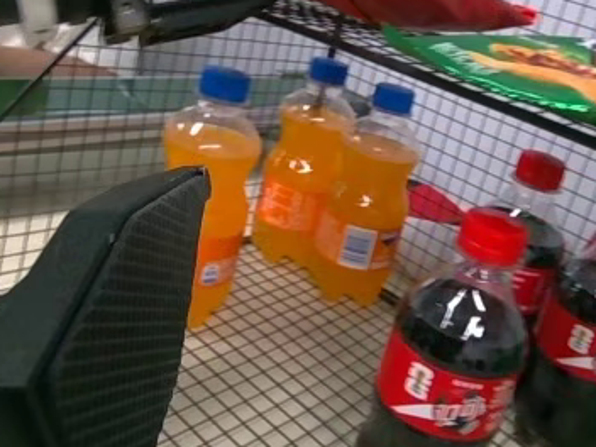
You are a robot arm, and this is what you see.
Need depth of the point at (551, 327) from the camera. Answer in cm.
Roughly 36.5 cm.

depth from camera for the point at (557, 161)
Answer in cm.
Roughly 38.9 cm.

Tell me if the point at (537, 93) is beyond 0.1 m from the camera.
Yes.

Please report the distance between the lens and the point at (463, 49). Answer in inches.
Roughly 10.8 in.

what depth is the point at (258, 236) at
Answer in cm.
Roughly 52.8 cm.

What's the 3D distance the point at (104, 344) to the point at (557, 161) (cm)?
Roughly 36.8 cm.

